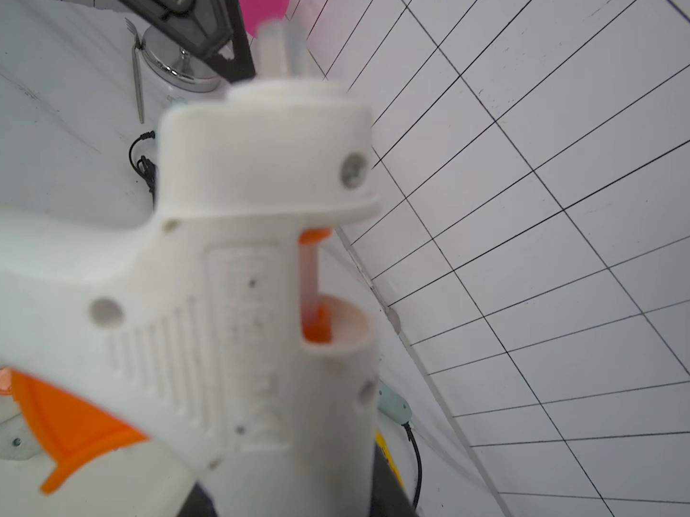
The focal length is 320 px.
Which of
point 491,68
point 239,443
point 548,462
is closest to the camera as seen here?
point 239,443

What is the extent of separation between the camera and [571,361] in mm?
477

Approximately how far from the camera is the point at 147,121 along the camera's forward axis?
1.588 feet

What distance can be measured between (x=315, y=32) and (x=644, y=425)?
0.74 metres

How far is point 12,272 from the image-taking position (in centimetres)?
4.2

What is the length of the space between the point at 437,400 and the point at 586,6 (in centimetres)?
54.7

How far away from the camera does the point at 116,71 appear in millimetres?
491

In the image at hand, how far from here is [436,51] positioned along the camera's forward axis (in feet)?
1.62

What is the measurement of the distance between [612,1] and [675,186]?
0.640ft

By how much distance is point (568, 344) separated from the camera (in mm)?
477

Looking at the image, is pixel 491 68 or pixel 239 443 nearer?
pixel 239 443

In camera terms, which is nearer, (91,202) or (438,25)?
(91,202)

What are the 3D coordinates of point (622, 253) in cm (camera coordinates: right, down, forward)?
(32.1, -0.6, 42.8)

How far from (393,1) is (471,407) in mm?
624

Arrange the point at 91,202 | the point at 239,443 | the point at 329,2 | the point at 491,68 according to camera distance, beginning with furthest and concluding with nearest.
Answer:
the point at 329,2, the point at 491,68, the point at 91,202, the point at 239,443

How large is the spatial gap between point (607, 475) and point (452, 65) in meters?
0.55

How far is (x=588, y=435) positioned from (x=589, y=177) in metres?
0.32

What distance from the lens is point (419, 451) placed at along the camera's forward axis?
1.687ft

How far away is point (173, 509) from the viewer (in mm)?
297

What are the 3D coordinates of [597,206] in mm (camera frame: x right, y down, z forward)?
(301, -59, 436)

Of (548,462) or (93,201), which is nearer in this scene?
(93,201)

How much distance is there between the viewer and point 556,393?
1.618 feet

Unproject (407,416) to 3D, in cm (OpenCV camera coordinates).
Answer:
(9.2, 22.5, 50.8)
